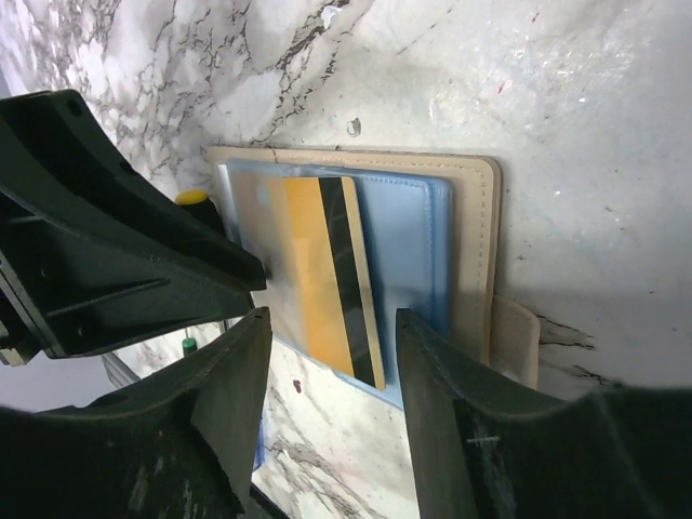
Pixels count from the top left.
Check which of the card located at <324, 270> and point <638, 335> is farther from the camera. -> The card located at <324, 270>.
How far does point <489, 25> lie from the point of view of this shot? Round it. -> 11 centimetres.
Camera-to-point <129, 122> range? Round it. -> 31 centimetres.
